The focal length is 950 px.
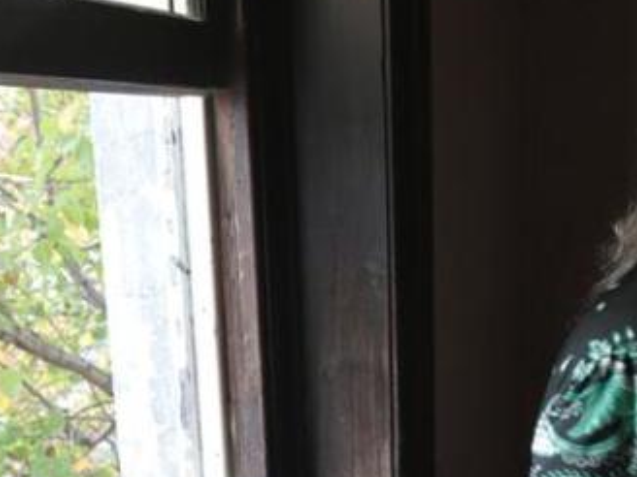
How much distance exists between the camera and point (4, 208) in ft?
2.46

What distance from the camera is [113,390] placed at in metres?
0.89

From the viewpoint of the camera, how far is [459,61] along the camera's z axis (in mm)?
1213

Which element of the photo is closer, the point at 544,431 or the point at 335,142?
the point at 544,431

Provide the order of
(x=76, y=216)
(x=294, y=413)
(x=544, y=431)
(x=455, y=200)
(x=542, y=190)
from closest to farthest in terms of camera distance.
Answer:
(x=544, y=431) < (x=76, y=216) < (x=294, y=413) < (x=455, y=200) < (x=542, y=190)

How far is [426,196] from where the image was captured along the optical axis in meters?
1.02

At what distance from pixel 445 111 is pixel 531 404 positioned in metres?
0.57

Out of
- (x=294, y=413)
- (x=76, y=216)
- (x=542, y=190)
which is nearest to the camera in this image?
(x=76, y=216)

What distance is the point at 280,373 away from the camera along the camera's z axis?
1.00 meters

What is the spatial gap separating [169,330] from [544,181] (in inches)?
28.8

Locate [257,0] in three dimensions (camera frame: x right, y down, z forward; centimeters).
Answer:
(-6, -23, 96)

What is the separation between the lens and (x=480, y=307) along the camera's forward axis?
133 cm

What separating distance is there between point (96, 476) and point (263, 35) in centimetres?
45

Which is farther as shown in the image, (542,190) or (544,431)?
(542,190)

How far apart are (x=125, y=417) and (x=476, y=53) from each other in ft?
2.22

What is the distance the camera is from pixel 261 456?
3.23 ft

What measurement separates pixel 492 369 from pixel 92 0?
0.84m

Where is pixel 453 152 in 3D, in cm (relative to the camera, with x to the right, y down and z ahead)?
(17, -11, 121)

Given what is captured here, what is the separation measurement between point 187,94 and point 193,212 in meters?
0.12

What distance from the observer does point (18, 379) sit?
0.76m

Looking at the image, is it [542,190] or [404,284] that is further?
[542,190]

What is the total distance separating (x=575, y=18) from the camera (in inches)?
55.6

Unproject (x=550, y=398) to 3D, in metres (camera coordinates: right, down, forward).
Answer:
(0.18, 0.13, 0.73)
